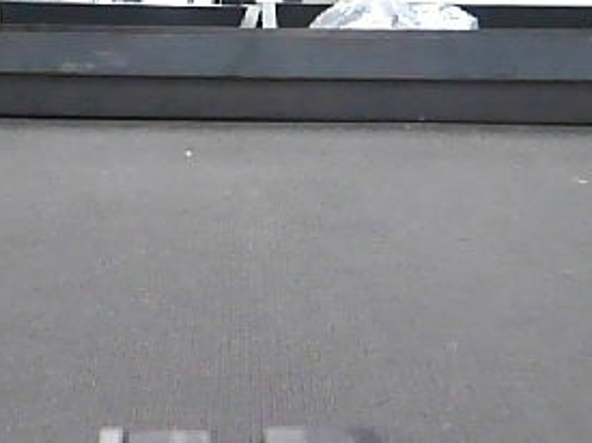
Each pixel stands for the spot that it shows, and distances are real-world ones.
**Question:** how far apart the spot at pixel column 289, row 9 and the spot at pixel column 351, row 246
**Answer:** approx. 1244 mm

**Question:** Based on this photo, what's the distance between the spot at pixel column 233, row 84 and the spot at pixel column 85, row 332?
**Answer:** approx. 448 mm

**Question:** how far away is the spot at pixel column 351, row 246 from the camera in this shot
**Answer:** approx. 655 mm

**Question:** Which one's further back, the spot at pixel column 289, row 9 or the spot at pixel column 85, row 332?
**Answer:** the spot at pixel column 289, row 9

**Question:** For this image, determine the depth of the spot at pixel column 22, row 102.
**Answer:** approx. 943 mm

